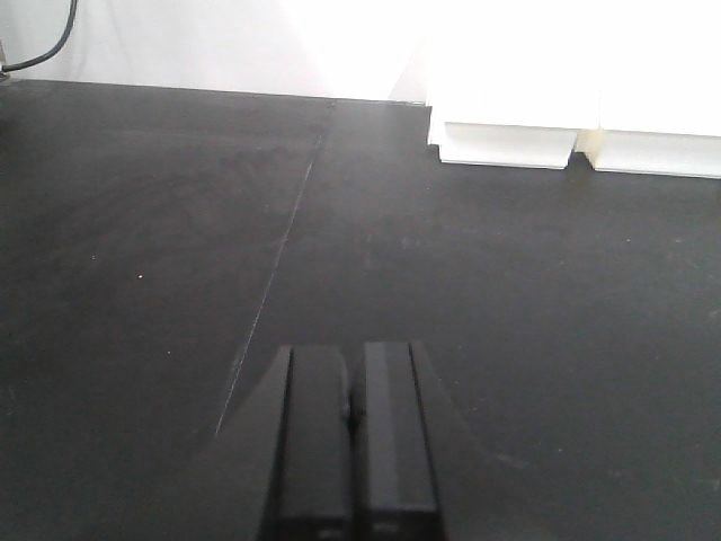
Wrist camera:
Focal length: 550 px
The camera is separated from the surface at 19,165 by 557 millimetres.
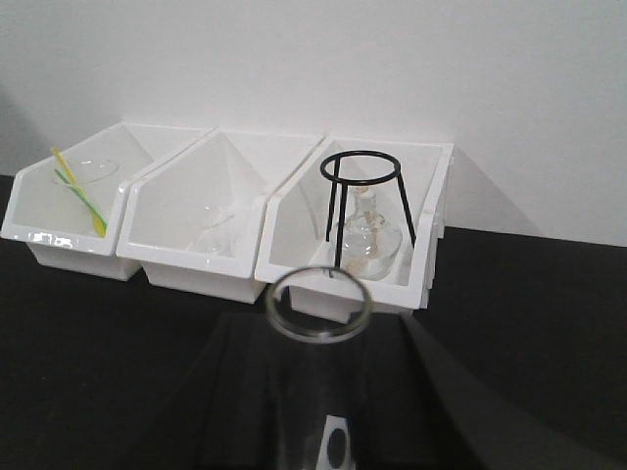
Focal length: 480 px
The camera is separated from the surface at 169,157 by 589 millimetres.
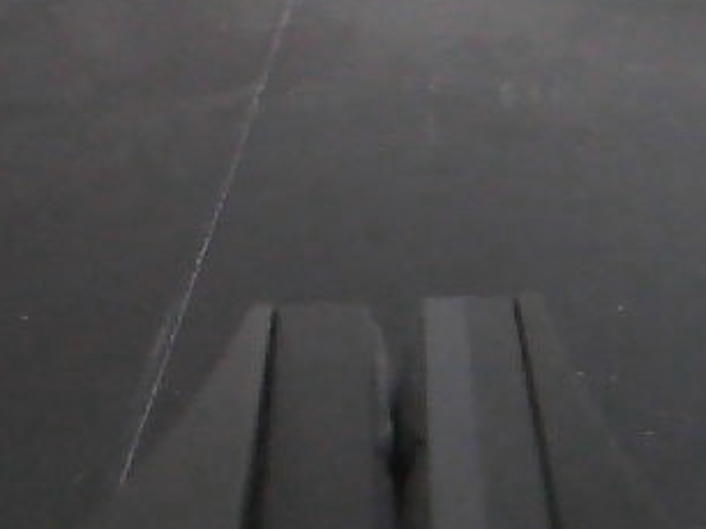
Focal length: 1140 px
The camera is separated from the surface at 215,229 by 381 millimetres.
